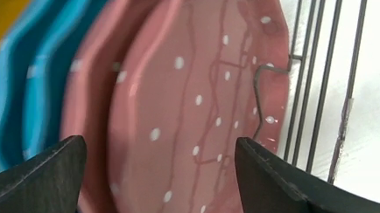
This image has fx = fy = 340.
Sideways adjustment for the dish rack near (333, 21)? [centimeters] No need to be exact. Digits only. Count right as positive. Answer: +14
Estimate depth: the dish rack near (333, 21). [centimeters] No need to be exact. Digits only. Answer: 29
